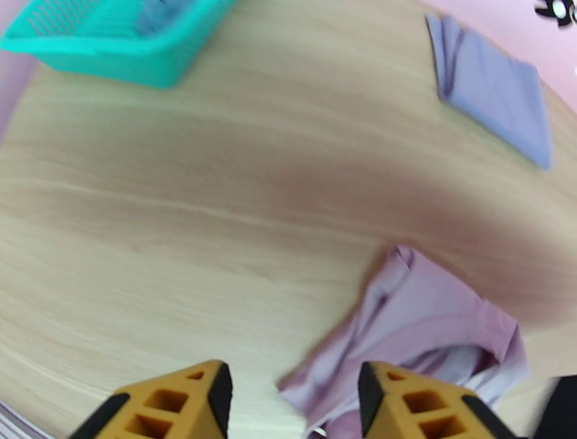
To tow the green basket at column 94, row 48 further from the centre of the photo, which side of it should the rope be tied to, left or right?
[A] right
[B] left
B
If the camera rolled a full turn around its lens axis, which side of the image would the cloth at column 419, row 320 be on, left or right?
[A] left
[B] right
B
